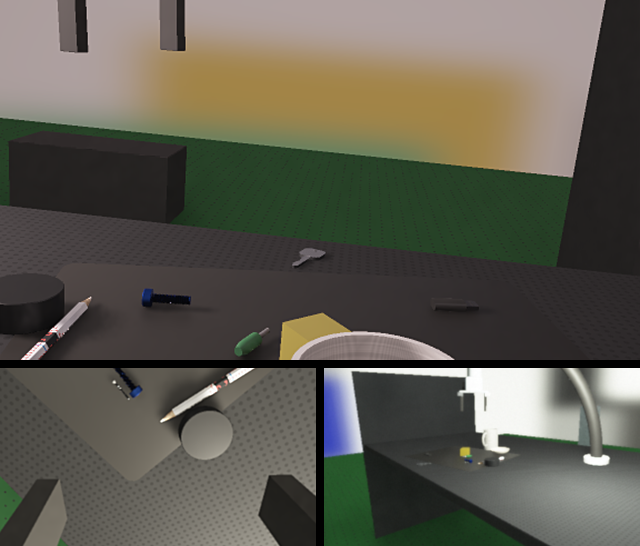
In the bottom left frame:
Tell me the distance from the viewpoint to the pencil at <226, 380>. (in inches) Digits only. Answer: 10.8
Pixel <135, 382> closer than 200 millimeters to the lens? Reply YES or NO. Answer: NO.
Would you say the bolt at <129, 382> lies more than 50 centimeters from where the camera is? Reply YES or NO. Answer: NO.
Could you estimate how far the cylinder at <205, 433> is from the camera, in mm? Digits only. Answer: 282
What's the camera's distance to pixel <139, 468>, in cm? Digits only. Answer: 32.3
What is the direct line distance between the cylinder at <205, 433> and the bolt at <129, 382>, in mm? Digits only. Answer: 103
